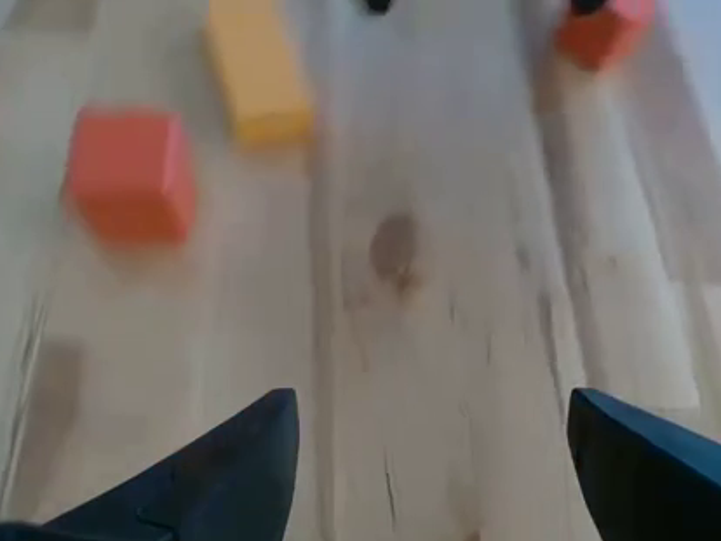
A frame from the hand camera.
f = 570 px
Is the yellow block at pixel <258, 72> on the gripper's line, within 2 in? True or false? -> False
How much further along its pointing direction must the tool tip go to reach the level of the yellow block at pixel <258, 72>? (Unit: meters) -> 0.130 m
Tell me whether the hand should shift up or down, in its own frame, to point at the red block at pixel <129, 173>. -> Up
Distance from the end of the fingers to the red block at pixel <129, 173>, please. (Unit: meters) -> 0.117 m
